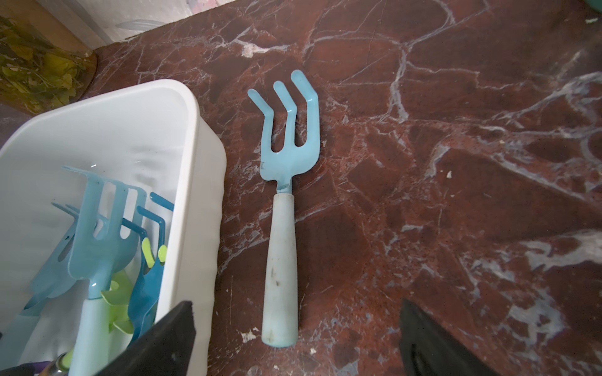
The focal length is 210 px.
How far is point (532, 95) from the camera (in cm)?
16.3
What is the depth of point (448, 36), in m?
0.198
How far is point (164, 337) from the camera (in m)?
0.075
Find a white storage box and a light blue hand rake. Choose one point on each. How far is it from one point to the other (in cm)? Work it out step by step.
White storage box: at (134, 135), depth ≈ 22.8 cm
Light blue hand rake: at (285, 163), depth ≈ 19.6 cm
Difference across the image ≈ 16.7 cm
Depth difference = 22.8 - 19.6 = 3.2 cm
Distance = √(difference across the image² + depth difference²) = √(16.7² + 3.2²) = 17.0 cm
